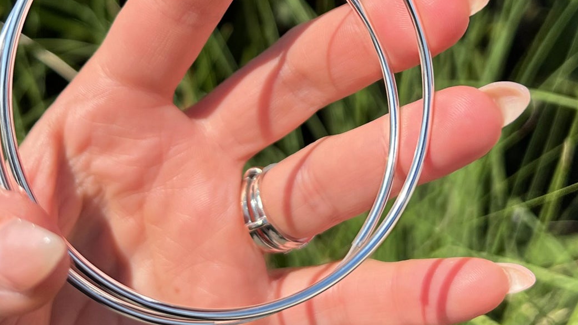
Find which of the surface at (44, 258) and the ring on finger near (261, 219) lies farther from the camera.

ring on finger near (261, 219)

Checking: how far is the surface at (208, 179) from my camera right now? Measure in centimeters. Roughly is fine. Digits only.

26

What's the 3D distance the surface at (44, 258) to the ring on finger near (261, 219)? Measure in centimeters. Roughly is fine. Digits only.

7

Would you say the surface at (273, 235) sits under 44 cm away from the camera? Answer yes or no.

Yes

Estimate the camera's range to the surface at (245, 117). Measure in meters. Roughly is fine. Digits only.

0.27

